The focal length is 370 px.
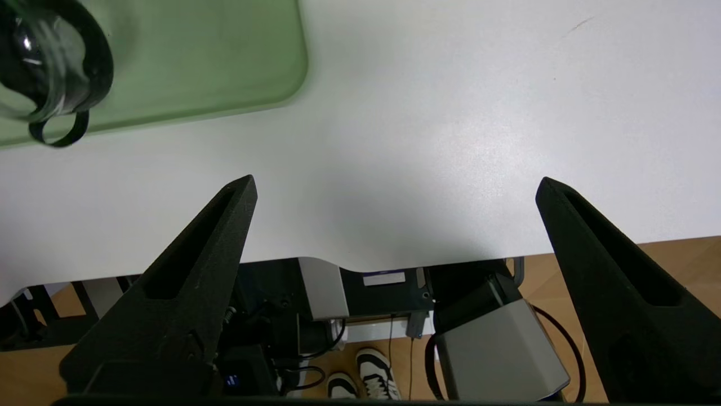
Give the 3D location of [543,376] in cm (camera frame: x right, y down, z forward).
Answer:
(14.0, 13.3, 28.3)

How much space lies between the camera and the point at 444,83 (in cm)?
28.7

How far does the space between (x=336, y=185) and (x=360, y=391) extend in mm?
1219

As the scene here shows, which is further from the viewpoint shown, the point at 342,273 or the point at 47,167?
the point at 342,273

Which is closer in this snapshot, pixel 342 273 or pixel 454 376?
pixel 454 376

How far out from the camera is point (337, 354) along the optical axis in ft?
4.512

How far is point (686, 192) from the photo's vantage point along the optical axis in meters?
0.305

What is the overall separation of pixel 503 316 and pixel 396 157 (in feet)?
0.549

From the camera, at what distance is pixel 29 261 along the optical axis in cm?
37.6

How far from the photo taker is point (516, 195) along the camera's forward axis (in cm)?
31.6

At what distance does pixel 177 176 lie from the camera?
331mm

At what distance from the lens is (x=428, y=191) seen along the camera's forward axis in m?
0.321

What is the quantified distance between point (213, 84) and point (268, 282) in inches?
11.34

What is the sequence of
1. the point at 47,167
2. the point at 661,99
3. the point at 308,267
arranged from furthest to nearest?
1. the point at 308,267
2. the point at 47,167
3. the point at 661,99

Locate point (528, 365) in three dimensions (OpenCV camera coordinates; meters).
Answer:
(0.132, 0.128, 0.291)

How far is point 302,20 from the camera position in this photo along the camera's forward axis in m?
0.277

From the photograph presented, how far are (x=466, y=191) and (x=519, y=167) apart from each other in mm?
48

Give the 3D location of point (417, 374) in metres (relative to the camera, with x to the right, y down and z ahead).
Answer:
(0.208, 0.648, 1.399)

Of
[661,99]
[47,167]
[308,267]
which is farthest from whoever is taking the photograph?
[308,267]

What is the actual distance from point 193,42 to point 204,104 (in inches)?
1.86

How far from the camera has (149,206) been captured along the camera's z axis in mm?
343

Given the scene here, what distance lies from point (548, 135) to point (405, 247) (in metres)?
0.155

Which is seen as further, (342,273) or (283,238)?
(342,273)
